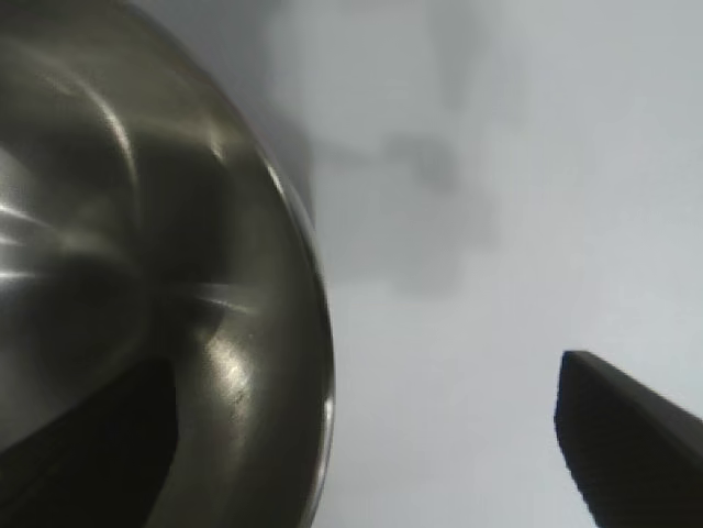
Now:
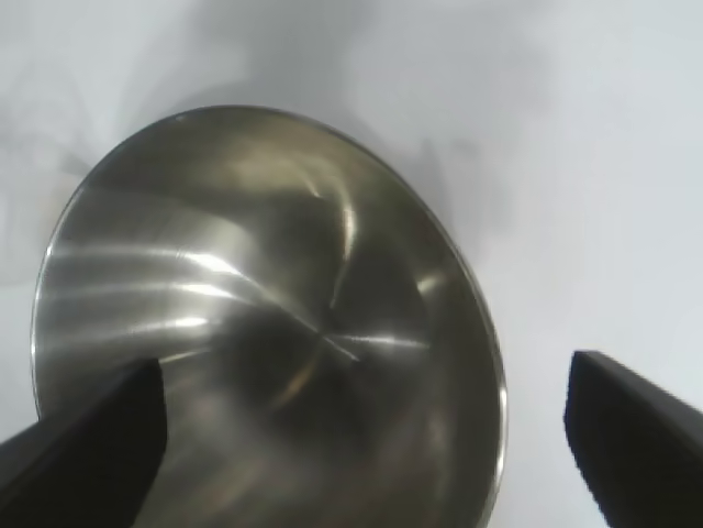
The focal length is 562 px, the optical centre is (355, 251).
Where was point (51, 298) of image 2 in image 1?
out of view
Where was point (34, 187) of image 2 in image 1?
out of view
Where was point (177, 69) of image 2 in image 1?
out of view
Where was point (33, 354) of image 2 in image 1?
out of view
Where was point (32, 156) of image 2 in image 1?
out of view
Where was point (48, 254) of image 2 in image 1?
out of view
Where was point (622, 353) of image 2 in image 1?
[348, 283]
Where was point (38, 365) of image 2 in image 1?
out of view
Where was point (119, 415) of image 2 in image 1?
on the gripper
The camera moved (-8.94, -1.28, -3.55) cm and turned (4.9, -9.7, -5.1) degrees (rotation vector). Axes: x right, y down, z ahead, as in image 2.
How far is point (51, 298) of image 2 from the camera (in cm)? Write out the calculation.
Match in image 1: out of view, so can't triangulate
Estimated depth ≈ 26.1 cm
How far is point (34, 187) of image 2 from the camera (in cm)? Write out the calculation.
Match in image 1: out of view, so can't triangulate
Estimated depth ≈ 37.0 cm
